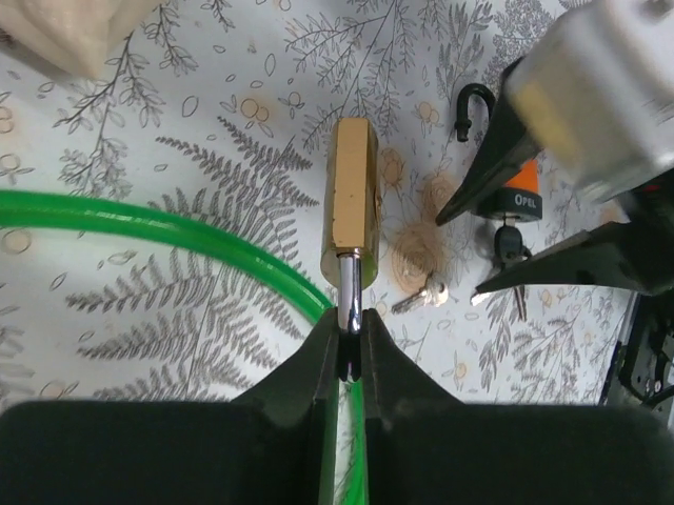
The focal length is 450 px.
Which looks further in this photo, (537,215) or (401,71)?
(537,215)

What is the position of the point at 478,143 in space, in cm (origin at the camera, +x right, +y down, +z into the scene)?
(9.2, -7.1, 29.0)

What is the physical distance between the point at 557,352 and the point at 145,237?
0.982ft

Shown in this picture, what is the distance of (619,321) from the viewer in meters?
0.385

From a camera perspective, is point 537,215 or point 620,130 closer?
point 620,130

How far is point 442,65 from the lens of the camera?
27.4cm

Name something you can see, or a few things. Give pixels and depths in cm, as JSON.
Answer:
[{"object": "brass padlock", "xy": [352, 189], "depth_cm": 12.2}, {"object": "black hook", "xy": [475, 89], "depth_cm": 28.1}]

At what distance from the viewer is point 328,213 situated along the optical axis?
12.5 centimetres

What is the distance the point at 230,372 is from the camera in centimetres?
20.3

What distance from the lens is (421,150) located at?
0.264 meters

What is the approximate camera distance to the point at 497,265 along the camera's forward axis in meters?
0.298

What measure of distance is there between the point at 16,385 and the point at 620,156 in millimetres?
199

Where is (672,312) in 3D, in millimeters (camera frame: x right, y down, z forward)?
(303, 55, 391)

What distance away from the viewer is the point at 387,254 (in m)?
0.249

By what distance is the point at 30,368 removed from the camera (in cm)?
16.5

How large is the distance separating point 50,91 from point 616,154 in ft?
0.608

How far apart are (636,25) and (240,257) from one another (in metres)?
0.156
